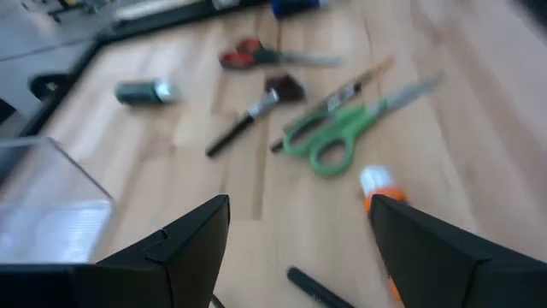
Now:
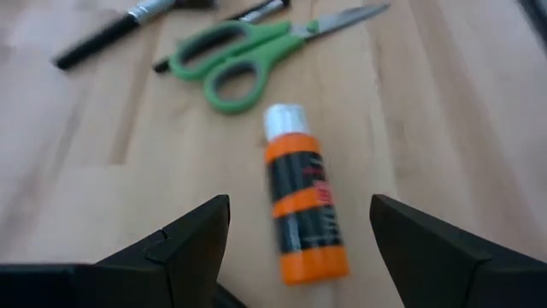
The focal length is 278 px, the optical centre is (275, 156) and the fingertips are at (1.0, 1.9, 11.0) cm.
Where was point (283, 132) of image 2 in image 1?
[376, 187]
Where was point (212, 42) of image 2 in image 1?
[308, 125]
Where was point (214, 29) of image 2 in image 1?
[309, 116]
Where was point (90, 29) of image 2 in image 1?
[224, 127]
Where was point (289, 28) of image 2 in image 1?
[364, 108]
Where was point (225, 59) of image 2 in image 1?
[321, 137]
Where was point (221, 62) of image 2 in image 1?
[318, 140]
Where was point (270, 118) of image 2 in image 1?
[364, 177]
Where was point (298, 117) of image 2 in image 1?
[386, 175]
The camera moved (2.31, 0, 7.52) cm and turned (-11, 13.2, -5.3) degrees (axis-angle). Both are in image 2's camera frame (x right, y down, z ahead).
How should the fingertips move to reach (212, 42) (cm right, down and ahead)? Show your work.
Match in image 1: (308, 125)
Lens distortion: small
With the camera's turn undone = (308, 125) rotated by (11, -13.2, 5.3) degrees = (249, 69)
Disparity in x = 249 − 212 = 37 px
Pixels from centre = 249 − 275 = -26 px
Depth = (focal length × move right − pixels from centre × move ahead) / disparity = (278 × 2.31 − (-26) × 7.52) / 37 = (642.18 − (-195.52)) / 37 = 837.7 / 37 = 22.6 cm
Right of the camera ≈ -5.2 cm
Down from the camera ≈ -9.4 cm
Offset = (right, down, depth) − fingertips = (-5.2, -9.4, 22.6) − (1.0, 1.9, 11.0) = (-6.2, -11.3, 11.6) cm
Is that point where the fingertips would close? no
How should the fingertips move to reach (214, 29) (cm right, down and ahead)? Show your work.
Match in image 1: (309, 116)
Lens distortion: small
With the camera's turn undone = (309, 116) rotated by (11, -13.2, 5.3) degrees = (251, 60)
Disparity in x = 251 − 214 = 37 px
Pixels from centre = 251 − 275 = -24 px
Depth = (focal length × move right − pixels from centre × move ahead) / disparity = (278 × 2.31 − (-24) × 7.52) / 37 = (642.18 − (-180.48)) / 37 = 822.66 / 37 = 22.2 cm
Right of the camera = (x − centre x) × depth / focal length = (214 − 275) × 22.2 / 278 = -4.9 cm
Down from the camera = (y − centre y) × depth / focal length = (29 − 156) × 22.2 / 278 = -10.1 cm
Offset = (right, down, depth) − fingertips = (-4.9, -10.1, 22.2) − (1.0, 1.9, 11.0) = (-5.9, -12.0, 11.2) cm
Is that point where the fingertips would close? no
